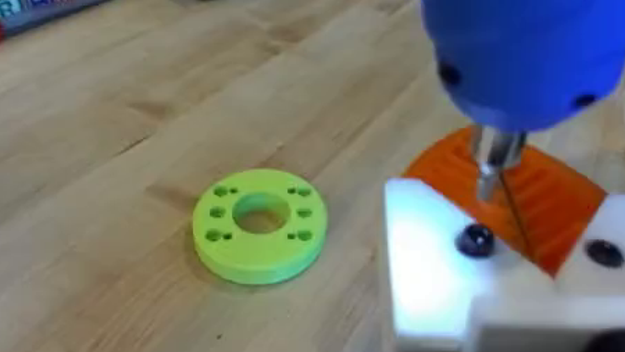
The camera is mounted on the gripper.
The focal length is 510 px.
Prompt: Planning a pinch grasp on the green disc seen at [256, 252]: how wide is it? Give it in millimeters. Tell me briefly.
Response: The true width of the green disc seen at [256, 252] is 86 millimeters.

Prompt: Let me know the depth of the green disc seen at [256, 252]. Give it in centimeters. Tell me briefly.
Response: The green disc seen at [256, 252] lies at roughly 31.6 centimeters from the camera.

